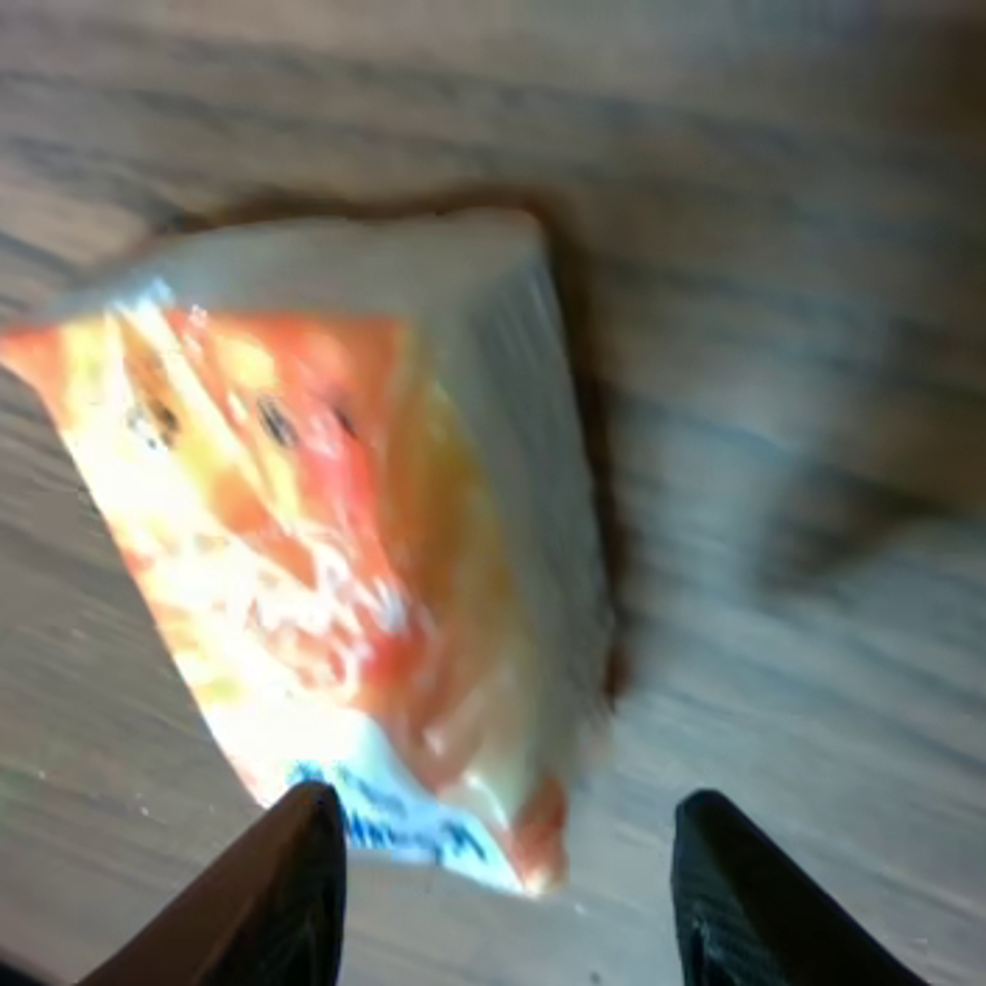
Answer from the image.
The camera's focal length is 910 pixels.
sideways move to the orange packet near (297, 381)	left 0.019 m
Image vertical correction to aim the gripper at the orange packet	up
